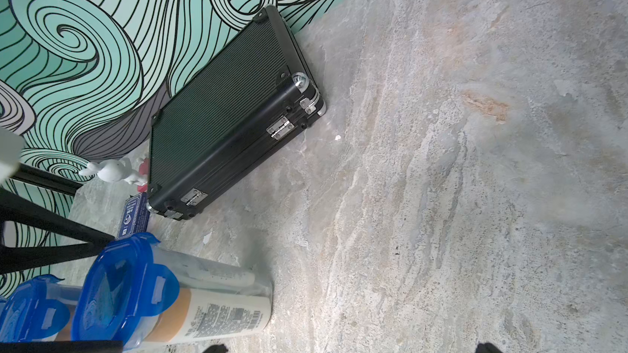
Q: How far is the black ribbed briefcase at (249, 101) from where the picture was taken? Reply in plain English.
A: The black ribbed briefcase at (249, 101) sits 34.2cm from the camera.
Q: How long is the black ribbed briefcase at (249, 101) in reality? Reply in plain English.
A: The estimated length of the black ribbed briefcase at (249, 101) is 29.1cm.
